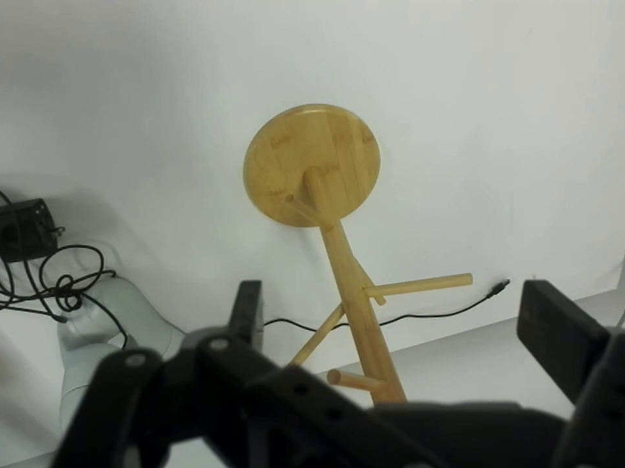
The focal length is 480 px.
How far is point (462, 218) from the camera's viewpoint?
67.0 cm

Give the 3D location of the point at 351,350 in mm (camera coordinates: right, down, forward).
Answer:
(66, 198, 816)

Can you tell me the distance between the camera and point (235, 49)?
0.476m

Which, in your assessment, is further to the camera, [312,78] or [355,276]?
[312,78]

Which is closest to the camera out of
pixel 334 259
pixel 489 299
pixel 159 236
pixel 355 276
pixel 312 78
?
pixel 355 276

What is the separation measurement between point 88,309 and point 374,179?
384mm

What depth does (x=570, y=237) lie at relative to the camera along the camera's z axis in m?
0.731

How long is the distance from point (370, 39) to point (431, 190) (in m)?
0.221

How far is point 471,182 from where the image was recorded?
0.633m

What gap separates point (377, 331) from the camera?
1.178ft

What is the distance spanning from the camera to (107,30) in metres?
0.444

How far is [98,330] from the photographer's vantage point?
57.3cm

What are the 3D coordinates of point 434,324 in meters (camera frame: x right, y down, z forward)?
(0.204, 0.153, 0.809)

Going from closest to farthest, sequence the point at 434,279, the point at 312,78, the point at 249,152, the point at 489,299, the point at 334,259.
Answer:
the point at 434,279, the point at 334,259, the point at 312,78, the point at 249,152, the point at 489,299

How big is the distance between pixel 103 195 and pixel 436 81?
0.401m

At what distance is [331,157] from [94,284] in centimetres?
34.3

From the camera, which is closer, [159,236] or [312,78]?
[312,78]

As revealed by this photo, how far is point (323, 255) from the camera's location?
668 millimetres

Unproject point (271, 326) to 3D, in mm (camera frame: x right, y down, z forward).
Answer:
(-65, 144, 740)

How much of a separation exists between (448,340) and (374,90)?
20.36 inches

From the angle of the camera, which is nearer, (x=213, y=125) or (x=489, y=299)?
(x=213, y=125)

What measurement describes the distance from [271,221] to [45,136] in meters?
0.273

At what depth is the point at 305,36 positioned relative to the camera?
48.0cm
